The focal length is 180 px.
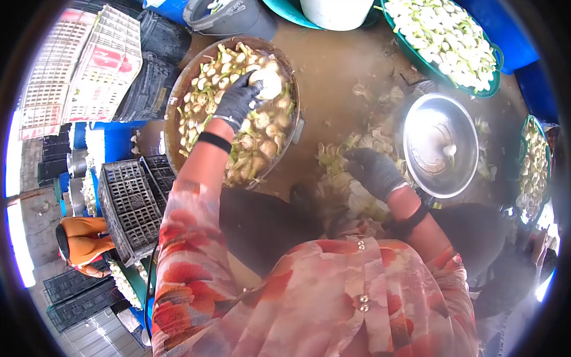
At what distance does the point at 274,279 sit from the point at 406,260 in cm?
18.7

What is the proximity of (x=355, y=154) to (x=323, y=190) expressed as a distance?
13.97 inches

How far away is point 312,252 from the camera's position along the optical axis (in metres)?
0.254

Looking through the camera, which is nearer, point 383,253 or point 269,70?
point 383,253

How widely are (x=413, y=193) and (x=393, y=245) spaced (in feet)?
0.393

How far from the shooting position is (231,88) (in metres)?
0.339

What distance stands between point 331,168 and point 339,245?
38.7 cm

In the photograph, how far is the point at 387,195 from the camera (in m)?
0.301

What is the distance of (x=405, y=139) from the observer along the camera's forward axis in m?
0.480

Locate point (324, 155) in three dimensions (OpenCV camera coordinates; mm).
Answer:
(142, -84, 658)

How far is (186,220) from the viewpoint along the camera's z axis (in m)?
0.253

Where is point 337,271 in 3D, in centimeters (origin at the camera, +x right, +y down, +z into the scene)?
(6.7, 11.9, 20.7)

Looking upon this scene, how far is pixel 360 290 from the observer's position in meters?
0.172

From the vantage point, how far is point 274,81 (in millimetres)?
367

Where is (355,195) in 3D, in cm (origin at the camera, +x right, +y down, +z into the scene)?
(20.7, 4.9, 51.6)

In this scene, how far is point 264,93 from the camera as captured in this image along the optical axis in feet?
1.209

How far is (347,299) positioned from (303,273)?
68mm

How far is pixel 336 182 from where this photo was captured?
608mm

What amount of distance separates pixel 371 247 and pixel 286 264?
0.130m
